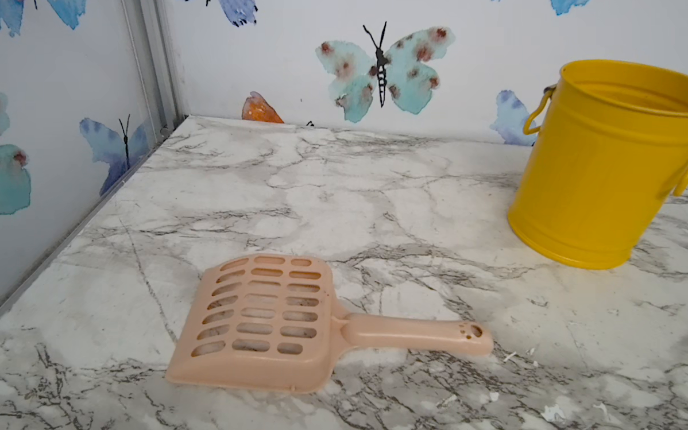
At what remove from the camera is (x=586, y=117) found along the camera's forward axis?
26.5cm

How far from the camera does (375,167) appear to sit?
1.308 ft

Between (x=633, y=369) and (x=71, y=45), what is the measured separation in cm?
49.1

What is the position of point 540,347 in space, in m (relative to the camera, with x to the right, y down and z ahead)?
(0.120, 0.078, 0.251)

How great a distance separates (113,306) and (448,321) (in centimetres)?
22.1

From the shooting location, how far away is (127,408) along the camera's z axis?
0.19 meters

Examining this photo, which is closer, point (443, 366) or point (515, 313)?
point (443, 366)

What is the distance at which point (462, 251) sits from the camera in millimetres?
314

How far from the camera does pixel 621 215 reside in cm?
28.4

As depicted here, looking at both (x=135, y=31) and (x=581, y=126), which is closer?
(x=581, y=126)

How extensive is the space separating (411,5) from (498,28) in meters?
0.09

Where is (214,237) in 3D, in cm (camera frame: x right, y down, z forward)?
(-10.5, 1.8, 30.1)

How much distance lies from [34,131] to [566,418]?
1.412ft

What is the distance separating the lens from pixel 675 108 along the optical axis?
0.30 metres

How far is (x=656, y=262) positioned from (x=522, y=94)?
0.696 feet

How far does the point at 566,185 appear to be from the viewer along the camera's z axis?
286mm

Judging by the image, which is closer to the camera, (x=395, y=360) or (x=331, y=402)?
(x=331, y=402)

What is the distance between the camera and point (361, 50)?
43.8 centimetres

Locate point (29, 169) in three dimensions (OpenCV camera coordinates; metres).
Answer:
(-0.271, -0.036, 0.307)

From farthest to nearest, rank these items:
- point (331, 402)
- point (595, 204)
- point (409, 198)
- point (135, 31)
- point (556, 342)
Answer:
point (135, 31) > point (409, 198) > point (595, 204) > point (556, 342) > point (331, 402)

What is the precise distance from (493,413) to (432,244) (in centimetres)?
12.9

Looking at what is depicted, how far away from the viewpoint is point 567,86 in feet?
0.90

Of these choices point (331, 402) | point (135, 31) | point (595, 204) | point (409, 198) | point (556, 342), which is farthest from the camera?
point (135, 31)
